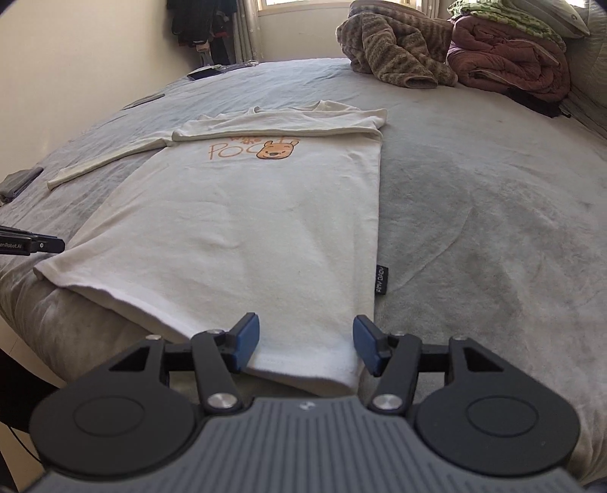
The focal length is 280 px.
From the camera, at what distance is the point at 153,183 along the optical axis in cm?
33.4

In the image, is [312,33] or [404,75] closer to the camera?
[404,75]

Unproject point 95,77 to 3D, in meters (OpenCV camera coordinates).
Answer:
(-1.446, -1.203, 1.256)

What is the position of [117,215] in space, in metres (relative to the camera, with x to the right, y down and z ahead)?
(-0.227, -0.043, 0.286)

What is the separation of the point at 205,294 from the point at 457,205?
0.239 metres

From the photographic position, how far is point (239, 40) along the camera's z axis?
6.697 feet

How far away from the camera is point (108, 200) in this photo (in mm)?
325

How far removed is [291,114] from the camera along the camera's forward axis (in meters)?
0.441

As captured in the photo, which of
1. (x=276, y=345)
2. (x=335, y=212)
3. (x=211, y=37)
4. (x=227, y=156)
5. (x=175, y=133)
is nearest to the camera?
(x=276, y=345)

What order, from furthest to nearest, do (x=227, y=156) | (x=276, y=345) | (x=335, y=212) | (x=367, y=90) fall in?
(x=367, y=90), (x=227, y=156), (x=335, y=212), (x=276, y=345)

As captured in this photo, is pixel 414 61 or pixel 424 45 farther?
pixel 424 45

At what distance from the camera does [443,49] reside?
78.2 cm

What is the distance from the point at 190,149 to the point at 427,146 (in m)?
0.359

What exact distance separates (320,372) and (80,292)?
215 mm

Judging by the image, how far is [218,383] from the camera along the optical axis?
6.3cm

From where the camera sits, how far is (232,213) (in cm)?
26.1

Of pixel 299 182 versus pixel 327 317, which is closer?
pixel 327 317

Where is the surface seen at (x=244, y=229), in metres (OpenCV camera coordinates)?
(-0.053, -0.020, 0.243)

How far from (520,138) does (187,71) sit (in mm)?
2828

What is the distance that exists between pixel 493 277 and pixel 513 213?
10.7 centimetres

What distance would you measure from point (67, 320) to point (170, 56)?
2.690 m

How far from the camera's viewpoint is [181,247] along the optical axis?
232 mm

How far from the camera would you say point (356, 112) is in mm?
431
